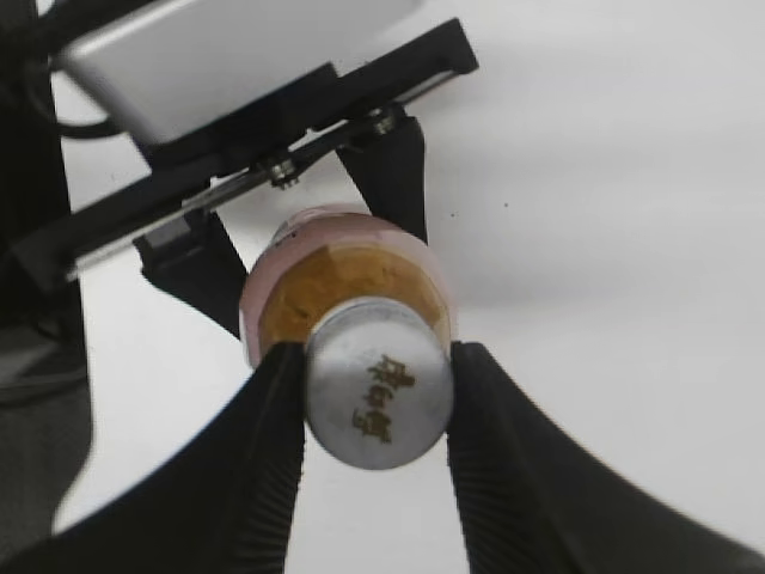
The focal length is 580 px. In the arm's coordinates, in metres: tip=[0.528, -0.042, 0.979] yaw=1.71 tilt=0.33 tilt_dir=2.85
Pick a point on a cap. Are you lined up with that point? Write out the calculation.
Cap: at (379, 400)
Where the gripper would land: (379, 388)
Error right in the picture ≈ -0.004 m
Error up in the picture ≈ 0.006 m (as if seen from straight overhead; perspective puts the point's pixel below the landing spot)
Picture right, in the arm's axes = (cos(yaw), sin(yaw)) = (cos(1.71), sin(1.71)) = (-0.139, 0.990)
Picture up, in the arm's axes = (-sin(yaw), cos(yaw)) = (-0.990, -0.139)
Move = error right · picture right + error up · picture up = -0.004 · (-0.139, 0.990) + 0.006 · (-0.990, -0.139) = (-0.005, -0.005) m
Target = tip + move = (0.528, -0.042) + (-0.005, -0.005) = (0.523, -0.047) m
Length of the move = √((-0.005)² + (-0.005)²) = 0.007 m
Lined up (within 0.02 m)? 0.007 < 0.02, so yes
